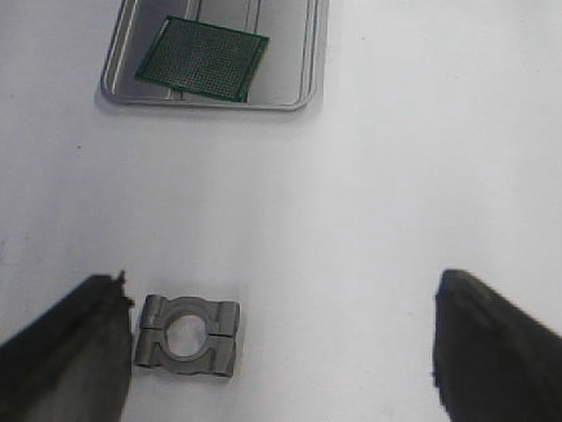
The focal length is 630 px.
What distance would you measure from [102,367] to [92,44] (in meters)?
0.392

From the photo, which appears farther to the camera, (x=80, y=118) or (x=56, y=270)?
(x=80, y=118)

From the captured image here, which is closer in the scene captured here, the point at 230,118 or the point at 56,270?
the point at 56,270

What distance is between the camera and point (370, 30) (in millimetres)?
446

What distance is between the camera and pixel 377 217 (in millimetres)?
381

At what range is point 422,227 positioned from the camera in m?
0.377

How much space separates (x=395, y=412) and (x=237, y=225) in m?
0.136

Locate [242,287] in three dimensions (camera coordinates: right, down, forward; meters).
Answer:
(-0.022, 0.043, 0.366)

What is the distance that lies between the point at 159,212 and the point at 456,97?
20.8 centimetres

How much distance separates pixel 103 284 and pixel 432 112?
0.340m

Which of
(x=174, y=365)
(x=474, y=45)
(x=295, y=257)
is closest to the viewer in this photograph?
(x=174, y=365)

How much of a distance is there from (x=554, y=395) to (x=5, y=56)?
0.456m

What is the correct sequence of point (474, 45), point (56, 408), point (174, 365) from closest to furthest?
point (56, 408), point (174, 365), point (474, 45)

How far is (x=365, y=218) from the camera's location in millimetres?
381

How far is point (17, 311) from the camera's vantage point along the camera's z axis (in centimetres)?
36.5

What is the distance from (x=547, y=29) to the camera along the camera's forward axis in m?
0.438

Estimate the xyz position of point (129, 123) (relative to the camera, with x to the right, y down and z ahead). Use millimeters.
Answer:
(-101, -59, 419)

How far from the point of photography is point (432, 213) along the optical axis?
0.381 metres

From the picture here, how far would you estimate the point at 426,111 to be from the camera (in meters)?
0.413

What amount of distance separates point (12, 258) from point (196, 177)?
119 millimetres

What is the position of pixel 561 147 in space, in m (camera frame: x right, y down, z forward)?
(0.174, -0.040, 0.396)

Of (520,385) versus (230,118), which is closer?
(520,385)

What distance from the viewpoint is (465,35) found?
43.9 cm
